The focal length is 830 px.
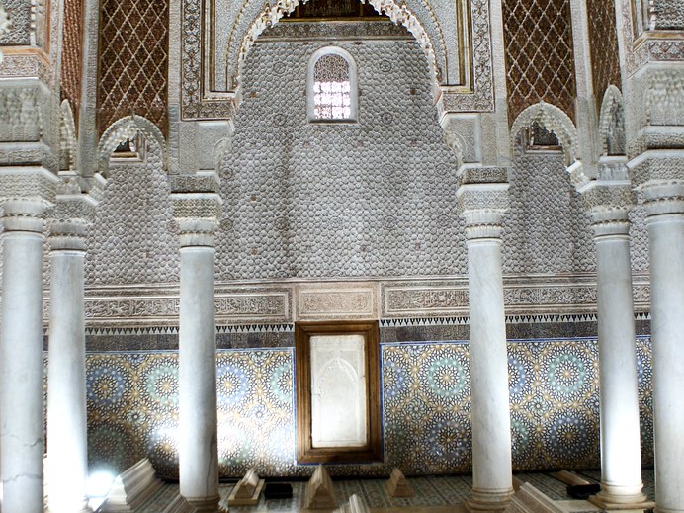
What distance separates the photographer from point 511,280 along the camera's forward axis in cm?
1011

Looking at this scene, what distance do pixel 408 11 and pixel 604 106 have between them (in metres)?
1.94

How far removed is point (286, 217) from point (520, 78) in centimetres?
361

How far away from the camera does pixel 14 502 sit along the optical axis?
20.2 ft

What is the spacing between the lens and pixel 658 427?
638 centimetres

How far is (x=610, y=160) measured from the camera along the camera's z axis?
7467 mm

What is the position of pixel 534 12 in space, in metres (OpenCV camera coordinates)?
(1.77, -2.24, 7.59)

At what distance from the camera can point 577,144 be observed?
755cm

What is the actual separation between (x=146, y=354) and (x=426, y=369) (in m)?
3.33

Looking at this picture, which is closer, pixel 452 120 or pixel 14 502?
pixel 14 502

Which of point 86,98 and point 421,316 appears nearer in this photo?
point 86,98

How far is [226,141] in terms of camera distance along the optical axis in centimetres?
744

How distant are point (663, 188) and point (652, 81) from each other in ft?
2.73

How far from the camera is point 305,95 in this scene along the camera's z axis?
10.2m

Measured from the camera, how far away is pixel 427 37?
24.5ft

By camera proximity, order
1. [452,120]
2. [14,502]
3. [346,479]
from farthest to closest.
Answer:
1. [346,479]
2. [452,120]
3. [14,502]

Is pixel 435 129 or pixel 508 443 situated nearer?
pixel 508 443

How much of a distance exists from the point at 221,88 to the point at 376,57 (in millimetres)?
3331

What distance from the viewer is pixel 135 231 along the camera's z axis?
10049mm

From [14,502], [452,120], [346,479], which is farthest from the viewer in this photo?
[346,479]

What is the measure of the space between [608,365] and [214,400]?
3.66 metres

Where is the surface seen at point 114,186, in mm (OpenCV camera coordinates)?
(-2792, -860, 10118)

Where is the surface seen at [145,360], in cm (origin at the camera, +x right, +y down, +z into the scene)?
(-233, 123, 980)
